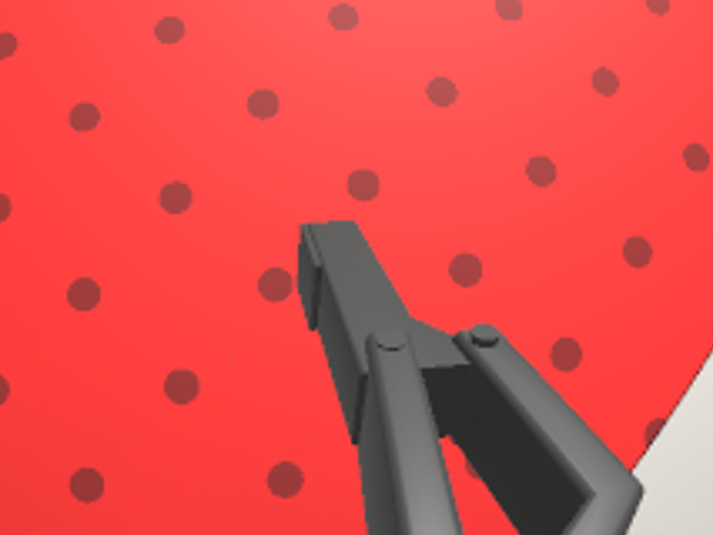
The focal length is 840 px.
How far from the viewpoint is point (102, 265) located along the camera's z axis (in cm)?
30.7

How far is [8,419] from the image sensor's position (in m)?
0.29

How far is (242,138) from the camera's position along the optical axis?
1.055 feet

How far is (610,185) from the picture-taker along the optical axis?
0.33m

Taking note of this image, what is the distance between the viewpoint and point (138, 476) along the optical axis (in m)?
0.29

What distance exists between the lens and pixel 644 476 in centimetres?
94.1

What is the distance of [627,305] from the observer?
323 mm
